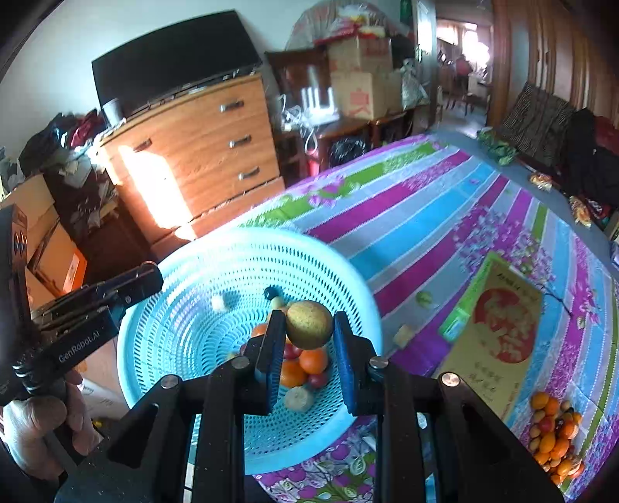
<question>Who's closer to the camera, the spot at pixel (327, 87) or the spot at pixel (422, 361)?</question>
<answer>The spot at pixel (422, 361).</answer>
<question>So how far away from us is the spot at pixel (299, 178) in this picture?</question>
<answer>1.42 meters.</answer>
<question>the depth at the spot at pixel (378, 110)?</question>
<answer>1.27 meters.</answer>
<question>How far back from the lens is the spot at pixel (264, 195)?</question>
<answer>1.22 meters.</answer>
<question>Taking 0.4 meters as the threshold, is the spot at pixel (375, 337) beyond it from the camera?</question>
<answer>No.</answer>
<question>So how far is the spot at pixel (378, 110) from the spot at pixel (327, 87)?</question>
<answer>0.37 meters.</answer>
<question>Estimate how far from the lens the spot at pixel (316, 110) is.</question>
<answer>1.23 meters.</answer>
